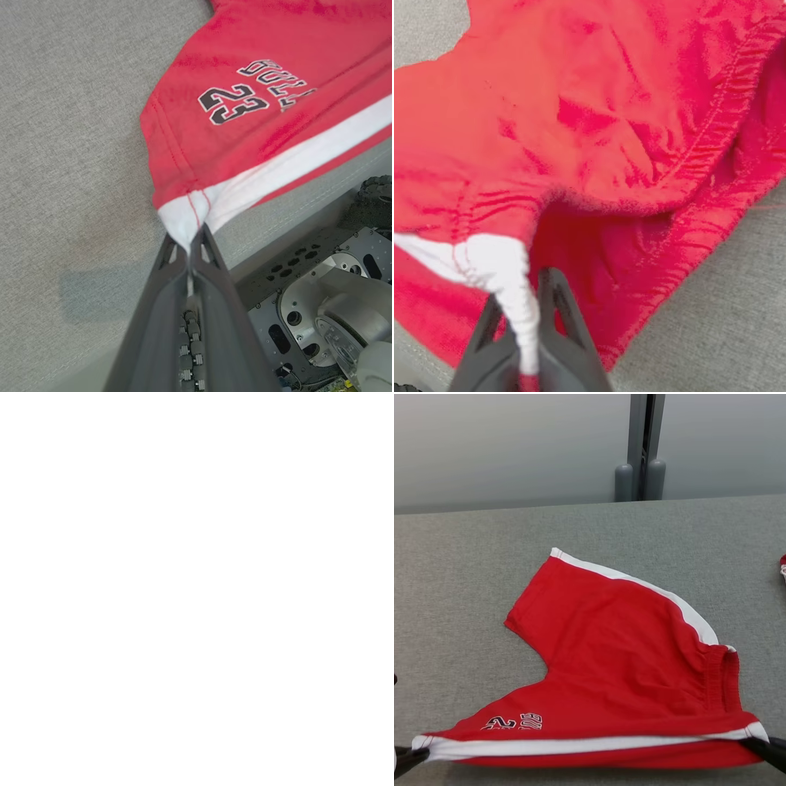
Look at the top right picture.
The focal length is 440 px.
**Question:** What is the depth value of the shorts at pixel (579, 113)? No need to be exact. Answer in a sentence.
**Answer:** The range from the camera to the shorts at pixel (579, 113) is 22 centimetres.

**Question:** I want to know how far the point at (597, 96) is from the point at (694, 99). No need to be exact. Answer in a sentence.
**Answer:** A string stretched from the point at (597, 96) to the point at (694, 99) would measure 5 centimetres.

**Question:** Work out how far the point at (772, 273) is from the camera's viewpoint. No need to be exact. Answer in a sentence.
**Answer:** The point at (772, 273) has a depth from the camera of 18 centimetres.

**Question:** Work out how far the point at (772, 275) is from the camera's viewpoint. No need to be exact. Answer in a sentence.
**Answer:** The point at (772, 275) sits 18 centimetres from the camera.

**Question:** Please report the distance between the lens and the point at (760, 127). No need to be exact. Answer in a sentence.
**Answer:** The depth of the point at (760, 127) is 20 centimetres.

